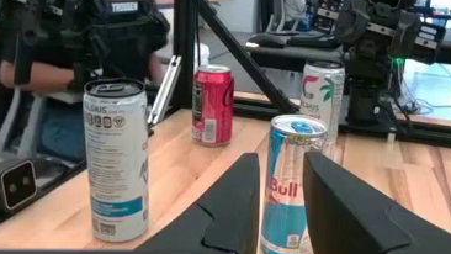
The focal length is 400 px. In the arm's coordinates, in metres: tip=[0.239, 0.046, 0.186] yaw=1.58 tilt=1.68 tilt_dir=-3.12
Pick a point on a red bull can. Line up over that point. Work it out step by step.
Red bull can: pixel (281, 160)
Going straight down, the gripper lands: below the image
Gap right in the image ~ 0.028 m
Gap up in the image ~ 0.225 m
Image right, in the arm's axes = (cos(yaw), sin(yaw)) = (cos(1.58), sin(1.58)) = (-0.009, 1.000)
Image up, in the arm's axes = (-sin(yaw), cos(yaw)) = (-1.000, -0.009)
Move = gap right * image right + gap up * image up = 0.028 * (-0.009, 1.000) + 0.225 * (-1.000, -0.009) = (-0.225, 0.026) m
Target = tip + move = (0.239, 0.046) + (-0.225, 0.026) = (0.014, 0.072) m
Distance to move = sqrt((-0.225)**2 + 0.026**2) = 0.226 m
Lined up before the move (within 0.02 m)? 0.226 >= 0.02, so no
